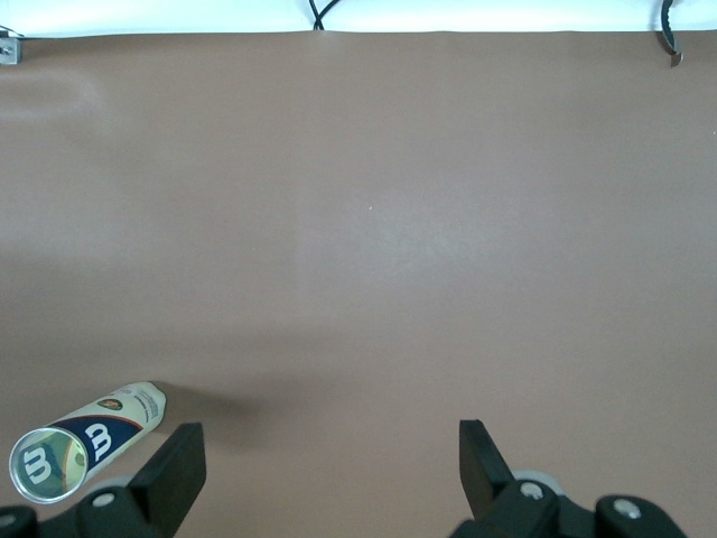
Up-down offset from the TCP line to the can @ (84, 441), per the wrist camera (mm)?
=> Down 147 millimeters
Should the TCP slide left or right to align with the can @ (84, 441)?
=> Left
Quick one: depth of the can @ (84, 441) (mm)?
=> 443 millimeters
